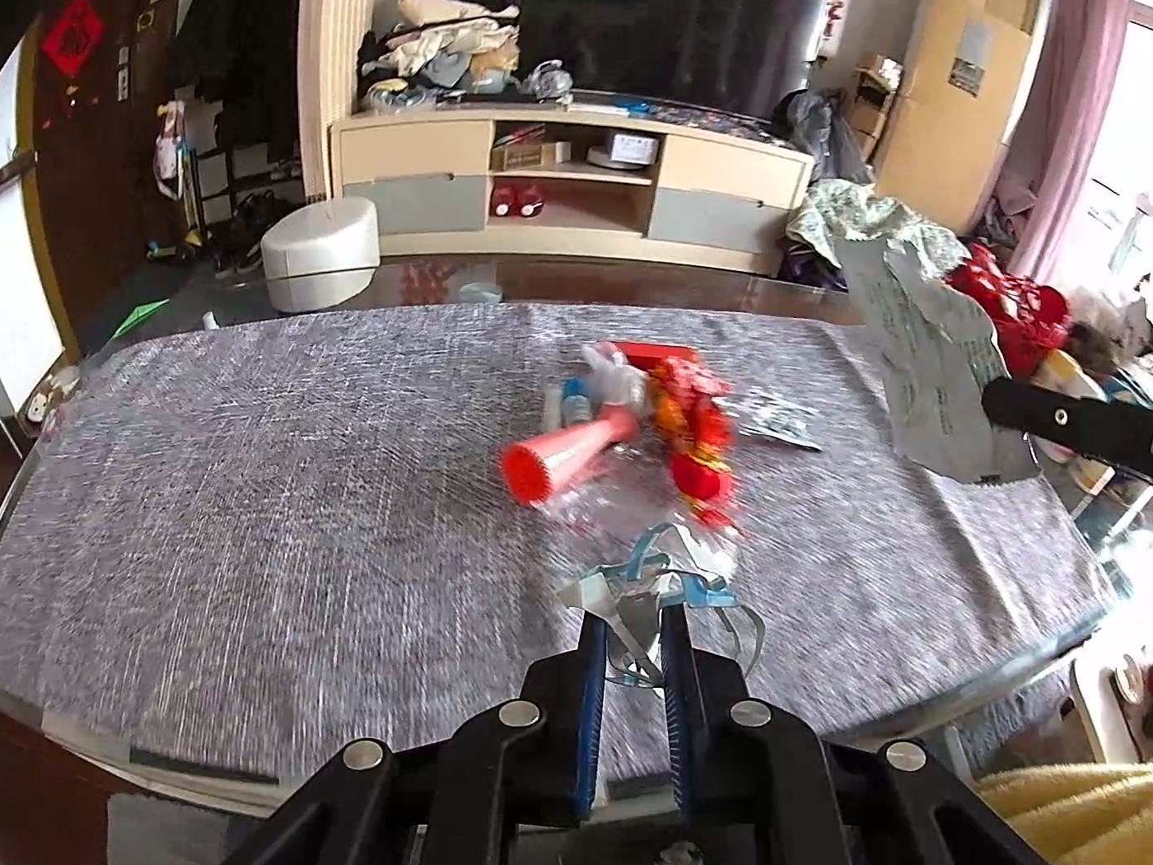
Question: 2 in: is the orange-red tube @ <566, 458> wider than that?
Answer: No.

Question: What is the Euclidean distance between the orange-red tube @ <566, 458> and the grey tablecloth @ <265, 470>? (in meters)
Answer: Close to 0.206 m.

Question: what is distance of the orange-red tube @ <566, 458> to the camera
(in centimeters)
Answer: The orange-red tube @ <566, 458> sits about 27.1 cm away.

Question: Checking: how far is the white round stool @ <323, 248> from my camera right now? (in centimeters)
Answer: The white round stool @ <323, 248> sits about 90.6 cm away.

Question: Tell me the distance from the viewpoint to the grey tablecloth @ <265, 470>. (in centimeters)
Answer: Around 26.9 cm.

